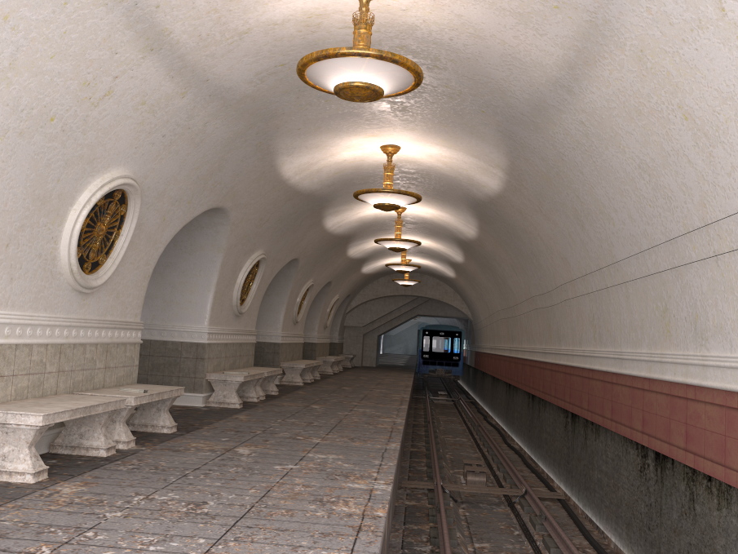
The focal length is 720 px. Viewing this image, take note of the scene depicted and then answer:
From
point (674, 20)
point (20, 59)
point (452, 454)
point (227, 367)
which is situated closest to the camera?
point (674, 20)

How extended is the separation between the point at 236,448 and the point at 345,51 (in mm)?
4154

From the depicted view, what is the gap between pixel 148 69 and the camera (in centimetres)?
599

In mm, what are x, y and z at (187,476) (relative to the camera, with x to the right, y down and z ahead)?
(-1459, 1604, 5829)

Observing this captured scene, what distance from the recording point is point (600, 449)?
30.7ft

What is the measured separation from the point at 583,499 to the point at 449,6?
7.17 meters

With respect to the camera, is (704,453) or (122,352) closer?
(704,453)

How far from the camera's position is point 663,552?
6.85 metres

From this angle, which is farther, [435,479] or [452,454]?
[452,454]

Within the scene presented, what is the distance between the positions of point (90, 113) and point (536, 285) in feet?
29.8

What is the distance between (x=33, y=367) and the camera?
621 centimetres

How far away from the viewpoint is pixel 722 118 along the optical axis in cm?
461

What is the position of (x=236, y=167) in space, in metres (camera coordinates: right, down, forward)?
(-1.68, -1.38, 9.13)

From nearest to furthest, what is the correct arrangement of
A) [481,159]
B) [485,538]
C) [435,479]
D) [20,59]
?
1. [20,59]
2. [485,538]
3. [481,159]
4. [435,479]

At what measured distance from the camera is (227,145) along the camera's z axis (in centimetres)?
837

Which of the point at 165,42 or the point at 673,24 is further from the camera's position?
the point at 165,42

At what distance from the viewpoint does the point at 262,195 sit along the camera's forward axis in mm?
10760

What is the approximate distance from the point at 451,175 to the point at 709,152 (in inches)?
266

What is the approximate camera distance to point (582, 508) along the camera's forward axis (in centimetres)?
1016

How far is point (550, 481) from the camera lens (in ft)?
40.2

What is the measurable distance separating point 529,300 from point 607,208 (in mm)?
7006

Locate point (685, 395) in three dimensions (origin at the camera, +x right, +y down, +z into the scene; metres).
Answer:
(2.71, 1.01, 6.22)

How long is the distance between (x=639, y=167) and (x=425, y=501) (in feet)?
19.3
